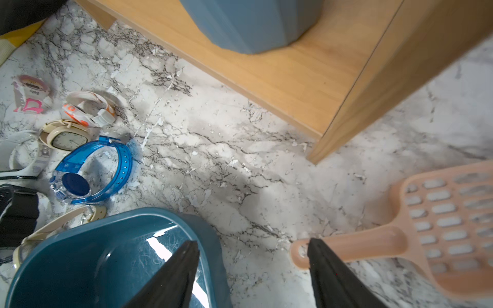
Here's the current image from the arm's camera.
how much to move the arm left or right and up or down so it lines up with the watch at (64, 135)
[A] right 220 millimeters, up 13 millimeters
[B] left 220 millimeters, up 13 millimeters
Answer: B
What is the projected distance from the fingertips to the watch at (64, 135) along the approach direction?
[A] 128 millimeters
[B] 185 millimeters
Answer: A
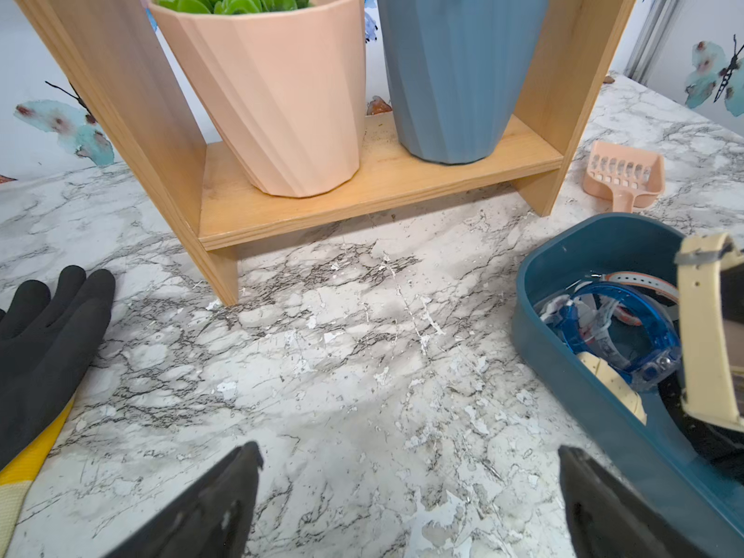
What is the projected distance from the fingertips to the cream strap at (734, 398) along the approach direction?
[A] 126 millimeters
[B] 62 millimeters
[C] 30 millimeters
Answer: C
